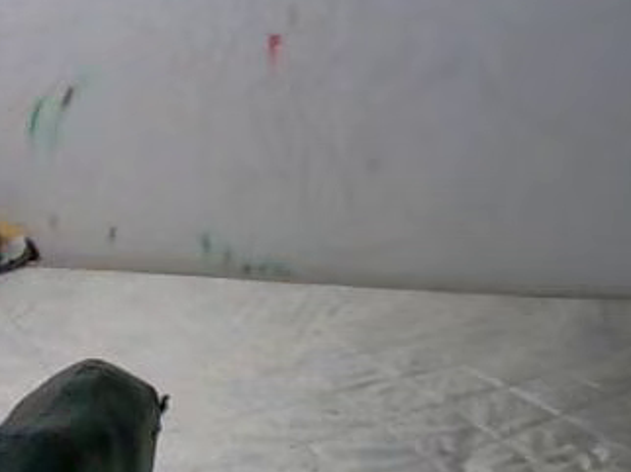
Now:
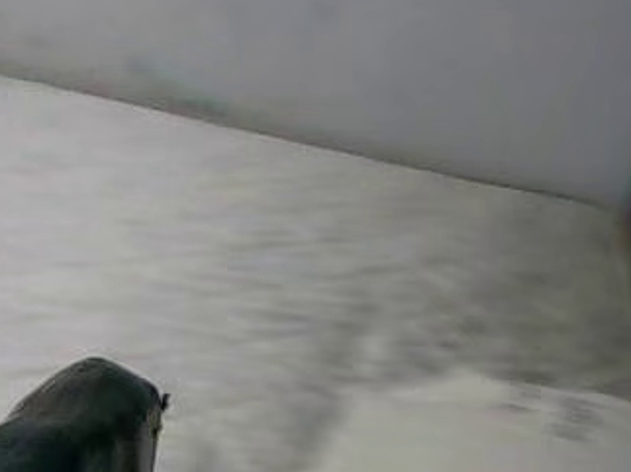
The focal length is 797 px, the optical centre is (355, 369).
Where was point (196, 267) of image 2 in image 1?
[290, 417]
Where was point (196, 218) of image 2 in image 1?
[281, 371]
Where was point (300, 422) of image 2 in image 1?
out of view
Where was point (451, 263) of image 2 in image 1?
[538, 378]
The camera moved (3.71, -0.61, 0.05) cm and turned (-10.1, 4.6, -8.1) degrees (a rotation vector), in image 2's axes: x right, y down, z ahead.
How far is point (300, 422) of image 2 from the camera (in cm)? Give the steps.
Same point in image 1: out of view, so can't triangulate
Depth ≈ 70.1 cm
